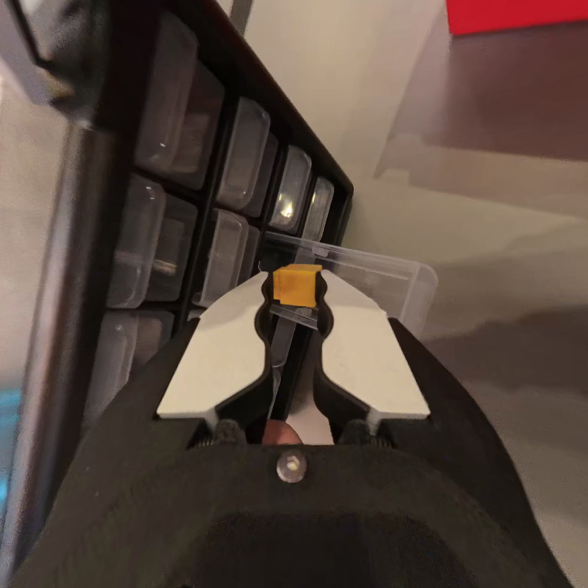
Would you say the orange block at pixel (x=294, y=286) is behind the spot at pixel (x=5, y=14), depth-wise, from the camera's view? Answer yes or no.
Yes.
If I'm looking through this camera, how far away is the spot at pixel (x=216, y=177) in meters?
Around 0.131 meters.
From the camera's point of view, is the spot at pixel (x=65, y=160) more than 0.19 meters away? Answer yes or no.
No.
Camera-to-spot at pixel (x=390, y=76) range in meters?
Around 0.241 meters.
